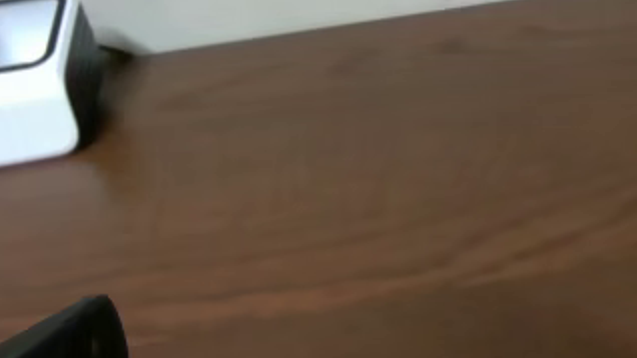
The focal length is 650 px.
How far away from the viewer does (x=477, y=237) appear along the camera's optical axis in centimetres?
34.2

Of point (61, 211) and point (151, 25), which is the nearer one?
point (61, 211)

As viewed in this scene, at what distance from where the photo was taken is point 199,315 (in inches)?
13.56

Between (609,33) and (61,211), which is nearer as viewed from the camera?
(61,211)

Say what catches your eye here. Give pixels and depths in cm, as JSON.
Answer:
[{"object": "scanner", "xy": [11, 81], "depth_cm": 47.5}]

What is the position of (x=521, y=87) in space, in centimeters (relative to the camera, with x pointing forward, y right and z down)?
(45.6, 14.8, -6.7)

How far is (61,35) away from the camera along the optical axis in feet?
1.63

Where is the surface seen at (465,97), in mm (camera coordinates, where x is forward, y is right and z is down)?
(461, 107, -59)

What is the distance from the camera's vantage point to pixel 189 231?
0.40 meters

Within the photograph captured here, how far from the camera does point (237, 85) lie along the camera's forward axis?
544 millimetres

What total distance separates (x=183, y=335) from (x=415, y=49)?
306 millimetres

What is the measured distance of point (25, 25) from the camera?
0.52 metres

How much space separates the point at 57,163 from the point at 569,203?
35.3 centimetres

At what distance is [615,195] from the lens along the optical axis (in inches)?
13.50

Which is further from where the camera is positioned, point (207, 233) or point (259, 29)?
point (259, 29)

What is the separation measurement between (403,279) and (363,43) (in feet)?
0.95

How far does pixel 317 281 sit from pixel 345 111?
16.9 cm

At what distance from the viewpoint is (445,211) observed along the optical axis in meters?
0.37
